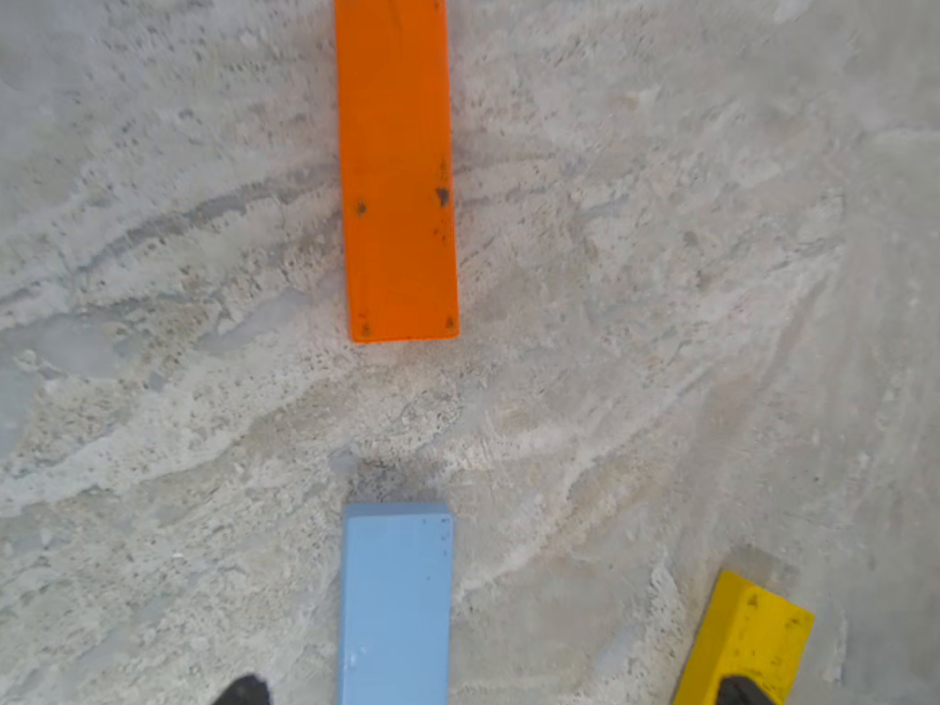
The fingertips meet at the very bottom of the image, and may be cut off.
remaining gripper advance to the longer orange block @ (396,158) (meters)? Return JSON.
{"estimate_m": 0.107}
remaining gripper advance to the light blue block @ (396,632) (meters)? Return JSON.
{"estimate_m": 0.055}
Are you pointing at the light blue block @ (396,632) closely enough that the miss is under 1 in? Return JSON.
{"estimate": false}
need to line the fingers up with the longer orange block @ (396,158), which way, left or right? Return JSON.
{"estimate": "left"}
